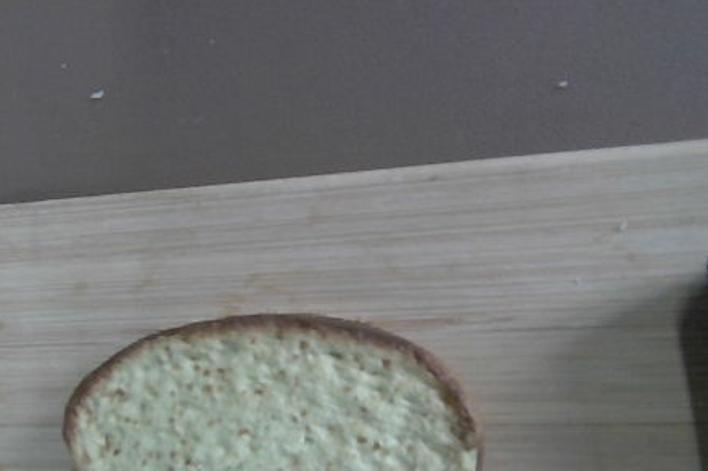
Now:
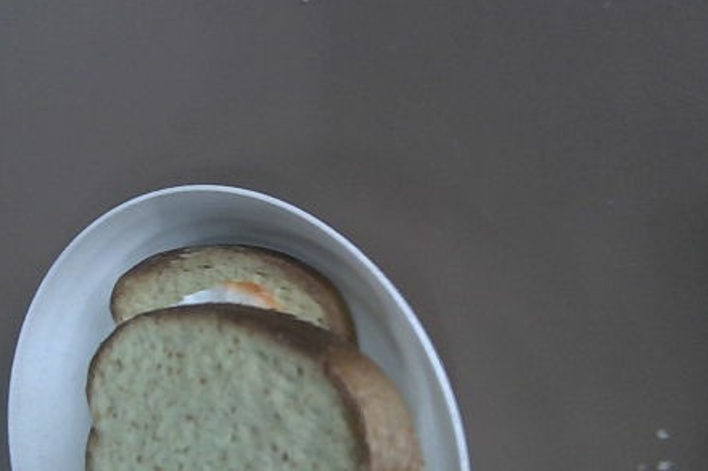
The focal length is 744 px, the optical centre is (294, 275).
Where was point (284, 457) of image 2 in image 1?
moved
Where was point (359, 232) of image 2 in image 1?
out of view
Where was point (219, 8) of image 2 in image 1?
out of view
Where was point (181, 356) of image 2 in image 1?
moved
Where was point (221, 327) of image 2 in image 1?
moved
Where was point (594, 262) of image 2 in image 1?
out of view
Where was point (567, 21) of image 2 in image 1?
out of view
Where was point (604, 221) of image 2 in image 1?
out of view
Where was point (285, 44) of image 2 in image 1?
out of view
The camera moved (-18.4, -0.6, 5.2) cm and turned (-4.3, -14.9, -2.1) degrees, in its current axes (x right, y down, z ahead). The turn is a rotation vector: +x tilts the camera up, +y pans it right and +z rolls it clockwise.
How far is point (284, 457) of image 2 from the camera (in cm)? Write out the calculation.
Match in image 1: it moved, so can't triangulate
Depth ≈ 17.5 cm
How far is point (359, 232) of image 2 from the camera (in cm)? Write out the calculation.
Match in image 1: out of view, so can't triangulate
Depth ≈ 26.8 cm
